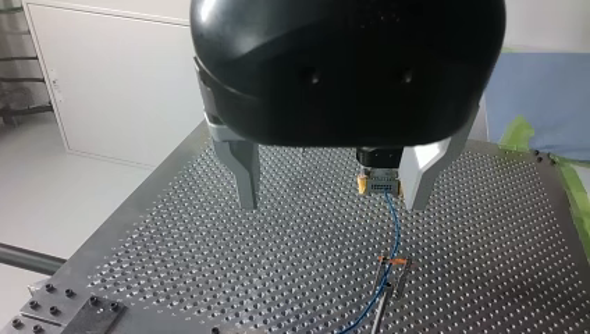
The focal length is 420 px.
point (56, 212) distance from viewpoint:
1741mm.
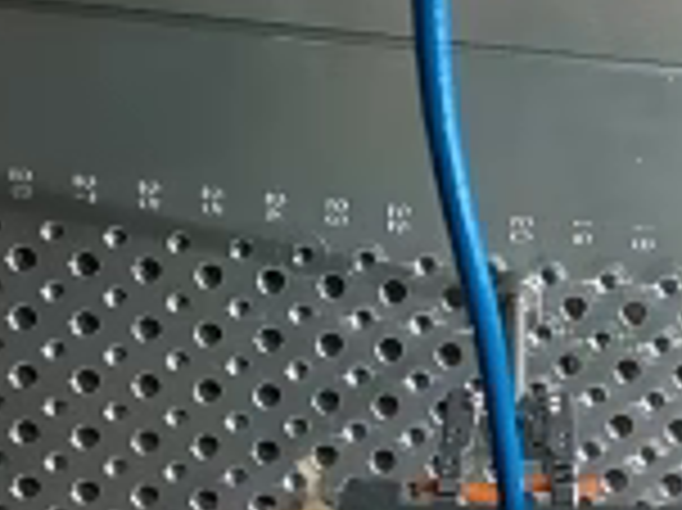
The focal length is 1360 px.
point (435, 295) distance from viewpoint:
447mm.
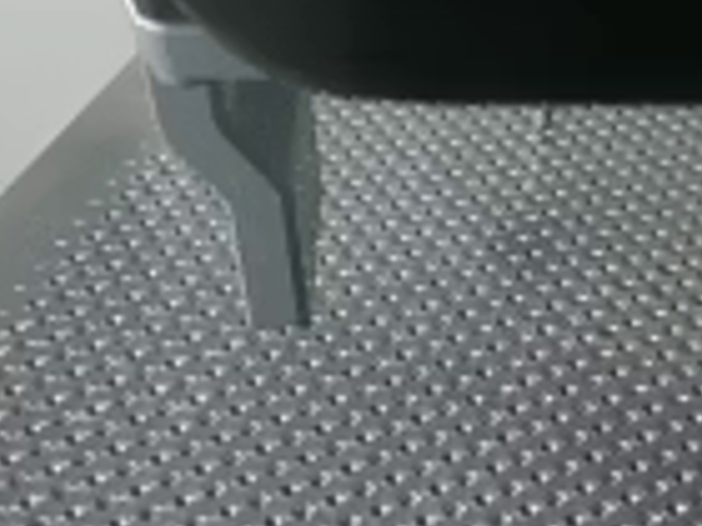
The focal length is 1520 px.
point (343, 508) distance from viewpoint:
646mm.
